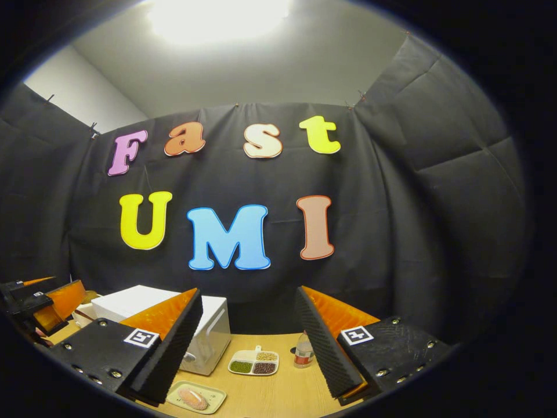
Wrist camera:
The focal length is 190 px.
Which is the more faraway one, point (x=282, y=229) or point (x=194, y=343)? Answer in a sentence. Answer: Of point (x=282, y=229) and point (x=194, y=343), the camera is farther from point (x=282, y=229).
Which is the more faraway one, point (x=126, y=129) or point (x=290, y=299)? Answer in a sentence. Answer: Of point (x=126, y=129) and point (x=290, y=299), the camera is farther from point (x=126, y=129).
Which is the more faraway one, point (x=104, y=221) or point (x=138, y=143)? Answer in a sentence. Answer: Of point (x=104, y=221) and point (x=138, y=143), the camera is farther from point (x=138, y=143).
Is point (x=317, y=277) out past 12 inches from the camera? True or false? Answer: True
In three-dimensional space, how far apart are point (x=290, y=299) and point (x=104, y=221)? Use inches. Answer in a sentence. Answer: Point (x=290, y=299) and point (x=104, y=221) are 40.4 inches apart.
